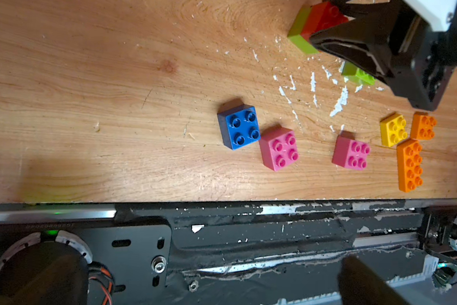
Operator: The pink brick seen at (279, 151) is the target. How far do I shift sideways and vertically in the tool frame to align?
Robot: right by 73 millimetres; down by 55 millimetres
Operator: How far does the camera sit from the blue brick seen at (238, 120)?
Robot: 240 millimetres
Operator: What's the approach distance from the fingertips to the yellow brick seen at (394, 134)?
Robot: 235 millimetres
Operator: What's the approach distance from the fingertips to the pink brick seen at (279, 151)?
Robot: 157 millimetres
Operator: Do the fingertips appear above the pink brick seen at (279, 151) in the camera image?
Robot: no
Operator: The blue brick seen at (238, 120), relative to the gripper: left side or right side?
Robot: right
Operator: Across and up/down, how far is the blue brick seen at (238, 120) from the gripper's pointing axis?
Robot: right by 29 millimetres; down by 20 millimetres
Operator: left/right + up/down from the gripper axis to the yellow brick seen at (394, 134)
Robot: right by 245 millimetres; down by 82 millimetres
